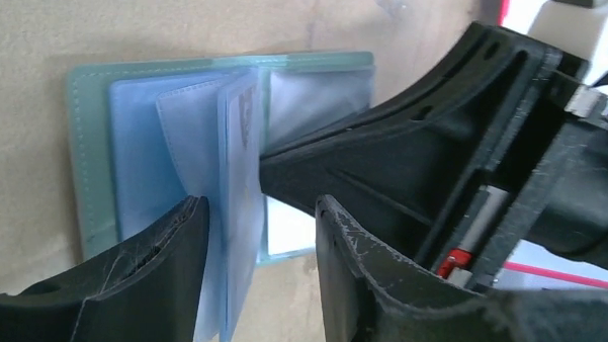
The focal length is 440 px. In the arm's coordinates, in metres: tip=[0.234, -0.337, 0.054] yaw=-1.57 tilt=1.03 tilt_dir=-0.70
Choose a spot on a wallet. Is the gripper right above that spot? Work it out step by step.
Wallet: pixel (177, 122)
Going straight down, the gripper lands at: (221, 194)
Gap right in the image ~ -0.012 m
Gap up in the image ~ 0.026 m
Image right, in the arm's axes = (cos(yaw), sin(yaw)) = (cos(-1.57), sin(-1.57)) = (0.001, -1.000)
Image up, in the arm's axes = (-sin(yaw), cos(yaw)) = (1.000, 0.001)
Move = gap right * image right + gap up * image up = -0.012 * (0.001, -1.000) + 0.026 * (1.000, 0.001) = (0.026, 0.012) m
Target = tip + move = (0.234, -0.337) + (0.026, 0.012) = (0.260, -0.325) m
Length of the move = sqrt(0.026**2 + 0.012**2) = 0.029 m
Lined up (within 0.02 m)? 0.029 >= 0.02, so no
